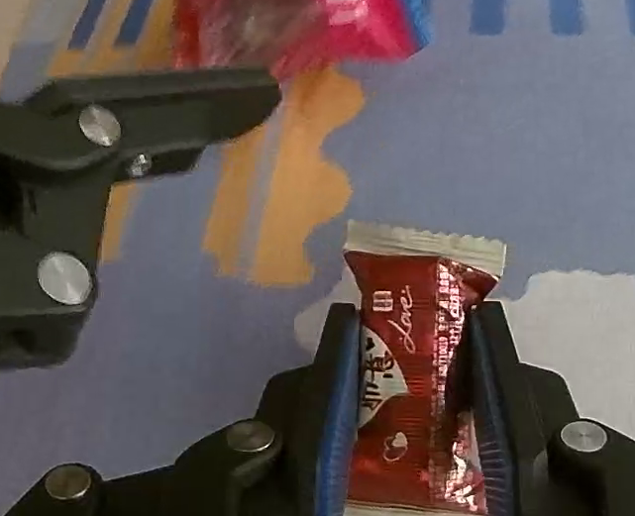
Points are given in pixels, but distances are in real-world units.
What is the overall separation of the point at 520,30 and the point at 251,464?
0.135 meters

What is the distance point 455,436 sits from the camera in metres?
0.106

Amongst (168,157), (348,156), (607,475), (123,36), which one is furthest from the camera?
(123,36)

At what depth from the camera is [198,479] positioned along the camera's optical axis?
73 millimetres

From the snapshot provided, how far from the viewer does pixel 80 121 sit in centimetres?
8.7

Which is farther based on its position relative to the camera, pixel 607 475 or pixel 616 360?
pixel 616 360

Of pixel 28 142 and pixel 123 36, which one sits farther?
pixel 123 36

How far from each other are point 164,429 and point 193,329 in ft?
0.089

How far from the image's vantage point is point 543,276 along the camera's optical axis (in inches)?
5.27

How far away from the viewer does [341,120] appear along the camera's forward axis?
0.161m

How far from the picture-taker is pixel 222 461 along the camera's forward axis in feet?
0.253

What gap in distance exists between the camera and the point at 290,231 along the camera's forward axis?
0.155 meters

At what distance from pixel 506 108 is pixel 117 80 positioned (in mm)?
99

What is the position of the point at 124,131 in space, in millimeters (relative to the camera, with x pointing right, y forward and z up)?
(-32, 94, 19)

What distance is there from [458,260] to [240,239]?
2.52 inches

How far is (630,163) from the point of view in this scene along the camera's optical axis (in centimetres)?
13.4

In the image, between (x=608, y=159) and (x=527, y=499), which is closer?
(x=527, y=499)

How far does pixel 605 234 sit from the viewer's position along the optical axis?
132 millimetres

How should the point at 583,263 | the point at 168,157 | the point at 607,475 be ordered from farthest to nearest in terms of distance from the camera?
the point at 583,263 > the point at 168,157 > the point at 607,475

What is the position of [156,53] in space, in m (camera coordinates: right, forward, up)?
(-0.055, 0.189, 0.065)

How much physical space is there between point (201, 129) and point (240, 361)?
64mm

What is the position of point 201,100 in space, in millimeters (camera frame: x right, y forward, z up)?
(-22, 109, 28)

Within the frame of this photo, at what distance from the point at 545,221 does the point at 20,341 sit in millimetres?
114
